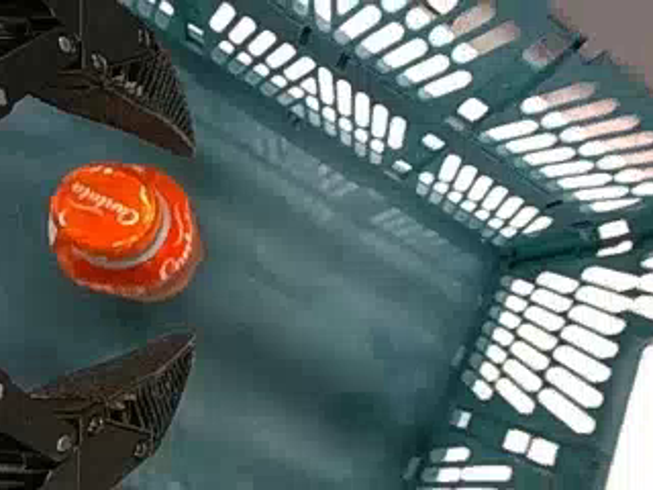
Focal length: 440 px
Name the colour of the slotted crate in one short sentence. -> The slotted crate is dark teal.
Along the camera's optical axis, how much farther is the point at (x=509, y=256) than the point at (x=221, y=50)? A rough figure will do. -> 0.05 m.
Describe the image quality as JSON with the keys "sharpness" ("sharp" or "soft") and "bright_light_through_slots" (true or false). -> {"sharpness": "soft", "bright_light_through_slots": true}
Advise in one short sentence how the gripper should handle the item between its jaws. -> Centre the jaws around its sides and close them gently so it is held firmly without being crushed.
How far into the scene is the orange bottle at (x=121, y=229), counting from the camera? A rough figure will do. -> 0.18 m.
